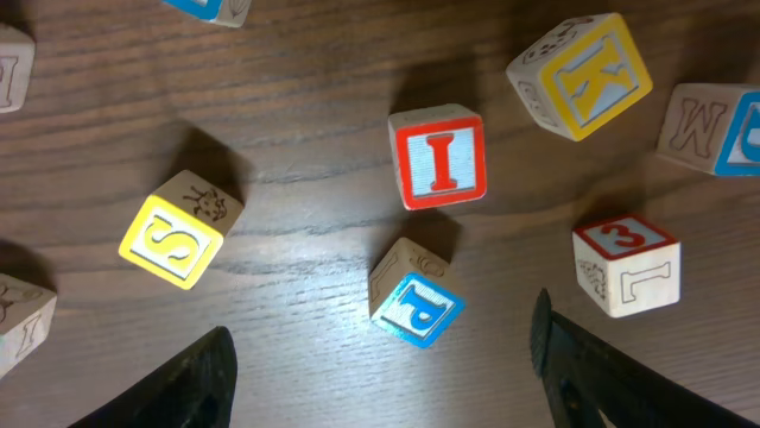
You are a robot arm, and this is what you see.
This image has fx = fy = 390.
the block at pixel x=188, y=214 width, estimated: 2.9cm
